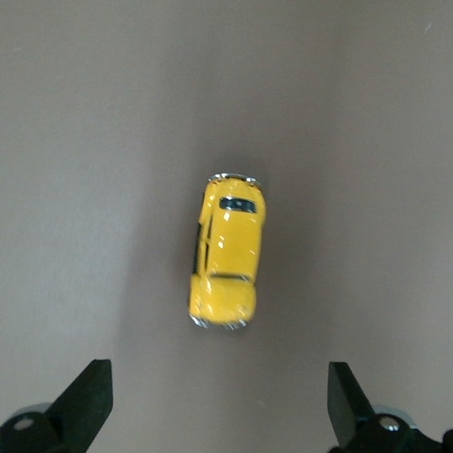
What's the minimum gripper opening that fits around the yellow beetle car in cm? roughly 4.3 cm
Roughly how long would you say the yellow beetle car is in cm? roughly 10.3 cm
